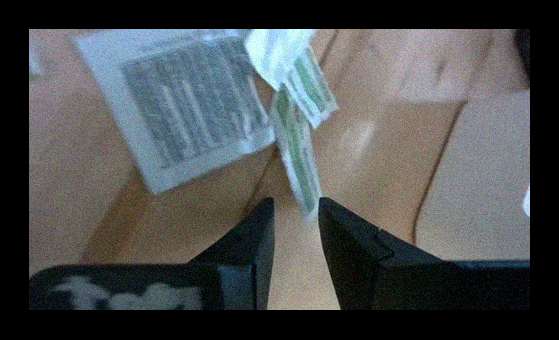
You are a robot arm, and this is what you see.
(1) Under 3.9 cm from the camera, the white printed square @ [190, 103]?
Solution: nope
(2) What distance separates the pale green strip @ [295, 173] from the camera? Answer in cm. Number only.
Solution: 11.3
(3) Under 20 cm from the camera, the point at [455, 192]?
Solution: yep
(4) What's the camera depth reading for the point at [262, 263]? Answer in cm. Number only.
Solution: 6.8
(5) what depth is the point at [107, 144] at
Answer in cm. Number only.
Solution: 7.8
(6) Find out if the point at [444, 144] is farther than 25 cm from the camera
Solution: nope
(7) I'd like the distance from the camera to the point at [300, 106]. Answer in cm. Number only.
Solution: 11.1
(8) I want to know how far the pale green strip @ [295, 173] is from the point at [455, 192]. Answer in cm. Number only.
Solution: 11.3
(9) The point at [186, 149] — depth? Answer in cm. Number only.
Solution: 8.8
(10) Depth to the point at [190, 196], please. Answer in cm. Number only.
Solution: 9.2
